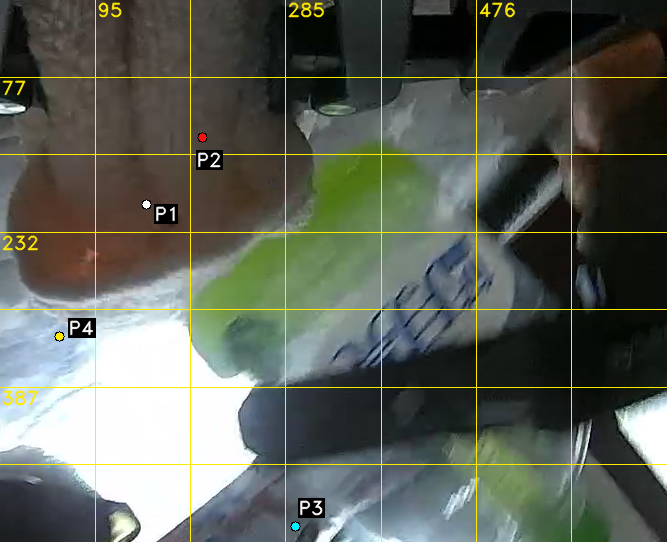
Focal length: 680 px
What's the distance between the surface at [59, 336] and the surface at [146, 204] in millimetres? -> 195
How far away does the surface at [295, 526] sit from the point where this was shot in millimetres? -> 1829
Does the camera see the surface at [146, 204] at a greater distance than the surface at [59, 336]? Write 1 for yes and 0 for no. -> 0
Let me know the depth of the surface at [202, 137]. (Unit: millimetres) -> 98
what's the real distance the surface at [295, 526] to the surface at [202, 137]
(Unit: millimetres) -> 1881
